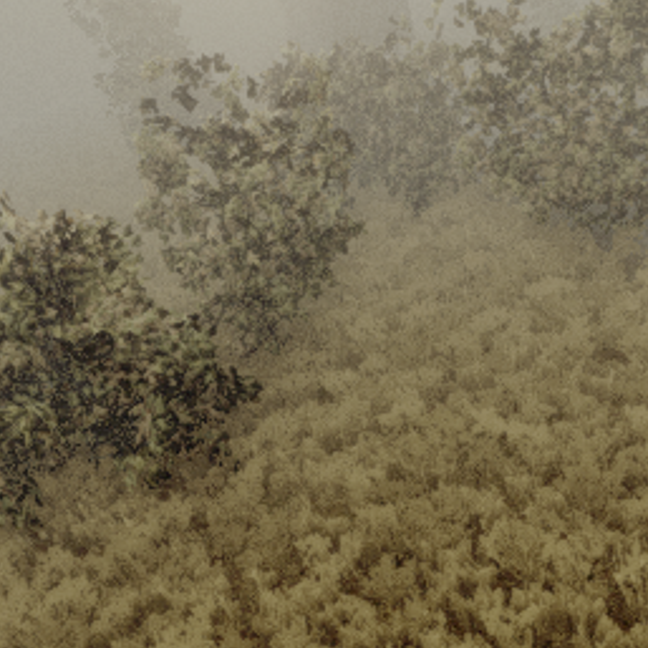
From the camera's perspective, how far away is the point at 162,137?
11350 mm

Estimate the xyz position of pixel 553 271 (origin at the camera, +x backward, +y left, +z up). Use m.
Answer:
(-12.12, -3.49, 0.76)

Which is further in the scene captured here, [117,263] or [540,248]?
[540,248]

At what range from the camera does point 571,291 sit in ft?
38.3

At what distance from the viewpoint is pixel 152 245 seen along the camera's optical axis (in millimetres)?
19811

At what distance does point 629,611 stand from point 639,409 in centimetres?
230

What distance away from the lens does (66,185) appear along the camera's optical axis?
101ft

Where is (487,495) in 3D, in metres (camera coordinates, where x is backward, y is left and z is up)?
(-7.82, -1.64, -1.72)

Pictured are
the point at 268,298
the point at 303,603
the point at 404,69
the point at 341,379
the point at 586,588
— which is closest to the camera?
the point at 586,588

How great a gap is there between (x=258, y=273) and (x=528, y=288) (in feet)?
12.7

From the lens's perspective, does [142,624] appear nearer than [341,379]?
Yes

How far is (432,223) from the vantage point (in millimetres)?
16195

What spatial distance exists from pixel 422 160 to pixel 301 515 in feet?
33.2

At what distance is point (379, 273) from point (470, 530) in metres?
7.12

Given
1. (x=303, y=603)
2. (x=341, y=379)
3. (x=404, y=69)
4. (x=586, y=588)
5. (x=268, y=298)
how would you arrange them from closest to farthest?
1. (x=586, y=588)
2. (x=303, y=603)
3. (x=341, y=379)
4. (x=268, y=298)
5. (x=404, y=69)

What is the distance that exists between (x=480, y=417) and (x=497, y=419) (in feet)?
0.85

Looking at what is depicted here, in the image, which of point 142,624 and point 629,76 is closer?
point 142,624

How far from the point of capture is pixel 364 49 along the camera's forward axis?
74.1 feet

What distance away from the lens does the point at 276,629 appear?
22.6ft

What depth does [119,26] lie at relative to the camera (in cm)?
2924

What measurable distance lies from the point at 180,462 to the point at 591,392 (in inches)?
198
